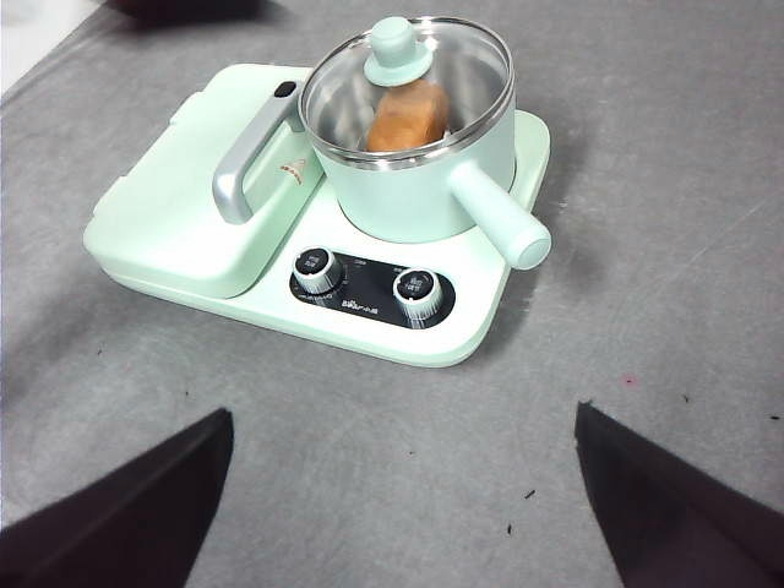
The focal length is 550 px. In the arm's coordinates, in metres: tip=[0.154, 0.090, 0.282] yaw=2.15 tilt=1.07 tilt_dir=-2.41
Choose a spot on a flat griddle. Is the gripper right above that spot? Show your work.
Flat griddle: at (185, 208)
Spot straight below the gripper: below the picture
Gap right in the picture ~ -0.227 m
Gap up in the picture ~ 0.285 m
Picture right, in the arm's axes = (cos(yaw), sin(yaw)) = (cos(2.15), sin(2.15)) = (-0.547, 0.837)
Picture up, in the arm's axes = (-sin(yaw), cos(yaw)) = (-0.837, -0.547)
Move = gap right * picture right + gap up * picture up = -0.227 * (-0.547, 0.837) + 0.285 * (-0.837, -0.547) = (-0.114, -0.346) m
Target = tip + move = (0.154, 0.090) + (-0.114, -0.346) = (0.040, -0.256) m
Distance to move = sqrt((-0.114)**2 + (-0.346)**2) = 0.364 m
Lined up (within 0.02 m)? 0.364 >= 0.02, so no
